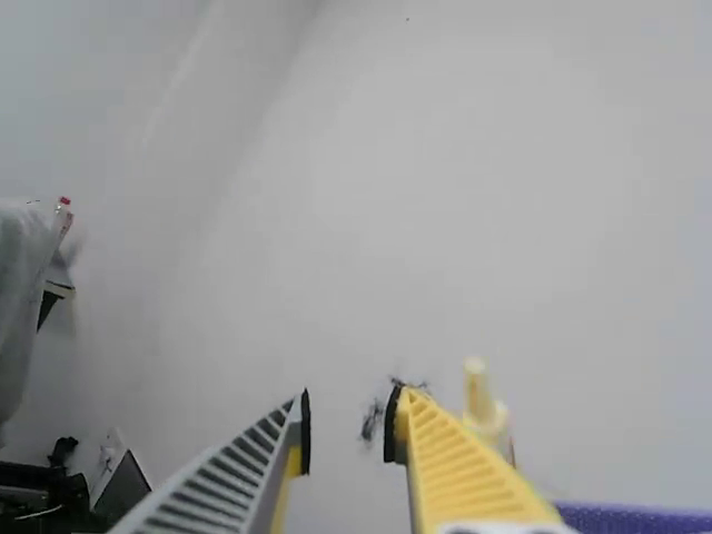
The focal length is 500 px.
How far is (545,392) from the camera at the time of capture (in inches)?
27.31

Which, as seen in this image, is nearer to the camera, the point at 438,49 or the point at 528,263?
the point at 528,263

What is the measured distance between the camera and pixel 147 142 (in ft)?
4.861

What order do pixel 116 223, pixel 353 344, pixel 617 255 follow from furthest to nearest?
pixel 116 223, pixel 353 344, pixel 617 255

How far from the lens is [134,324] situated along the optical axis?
145.0 centimetres

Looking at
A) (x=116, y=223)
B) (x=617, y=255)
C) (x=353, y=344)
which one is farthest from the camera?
(x=116, y=223)

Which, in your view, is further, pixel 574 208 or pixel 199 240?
pixel 199 240

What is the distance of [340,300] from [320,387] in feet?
0.567

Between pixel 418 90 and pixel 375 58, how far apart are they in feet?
0.691

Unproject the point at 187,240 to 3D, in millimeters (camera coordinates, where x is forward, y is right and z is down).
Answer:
(1474, -456, -63)

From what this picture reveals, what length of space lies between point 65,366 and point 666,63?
1.547m

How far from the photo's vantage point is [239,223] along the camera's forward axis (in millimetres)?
1339

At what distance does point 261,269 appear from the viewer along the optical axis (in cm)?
121.0

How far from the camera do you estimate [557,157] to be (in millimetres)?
798

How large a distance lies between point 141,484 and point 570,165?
44.82 inches

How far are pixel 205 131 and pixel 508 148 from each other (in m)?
0.955

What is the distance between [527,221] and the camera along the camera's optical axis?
0.798 m

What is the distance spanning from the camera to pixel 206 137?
4.914ft

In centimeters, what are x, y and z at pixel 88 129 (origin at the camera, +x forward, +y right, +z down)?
(148.0, -74.5, -38.7)

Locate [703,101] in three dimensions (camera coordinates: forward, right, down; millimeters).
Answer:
(677, 483, -215)

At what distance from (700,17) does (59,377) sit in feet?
5.371

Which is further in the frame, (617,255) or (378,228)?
(378,228)

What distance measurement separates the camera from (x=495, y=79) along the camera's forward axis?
943 millimetres
